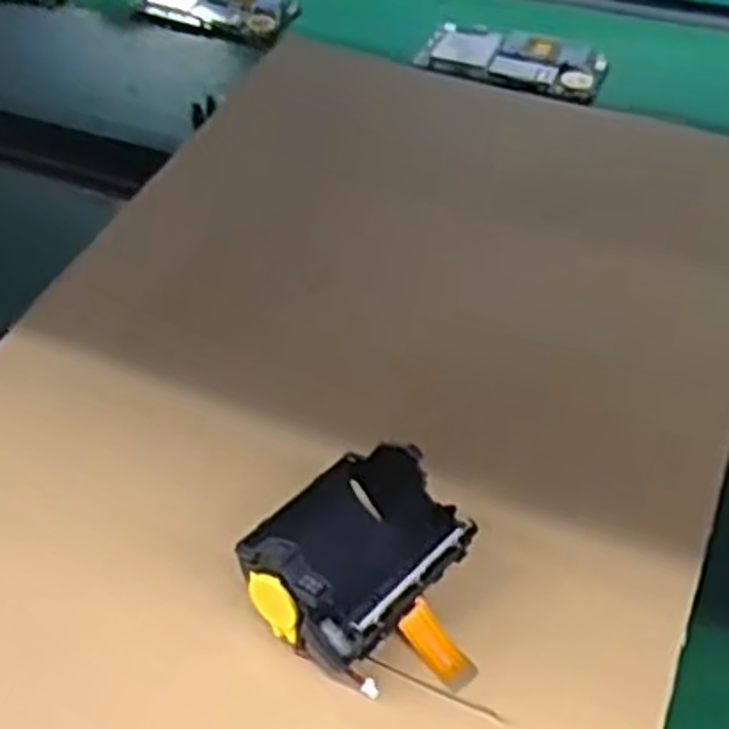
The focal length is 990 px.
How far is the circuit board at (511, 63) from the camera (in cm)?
68.7
